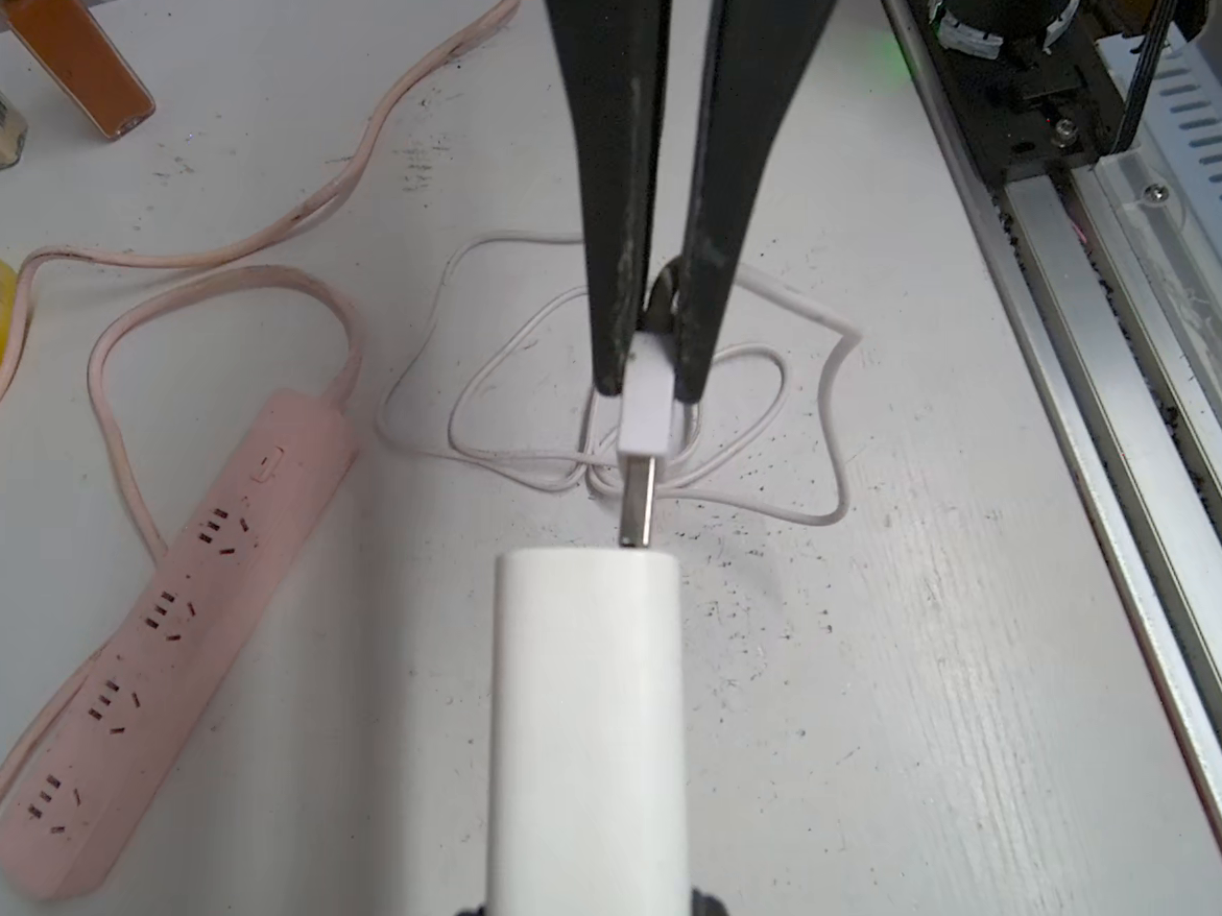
Estimate the pink power strip's real width, not how big it looks in the image. I need it in inches. Answer in JSON. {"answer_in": 2.0}
What depth does the camera see the pink power strip at (inches)? Answer in JSON. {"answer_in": 11.9}
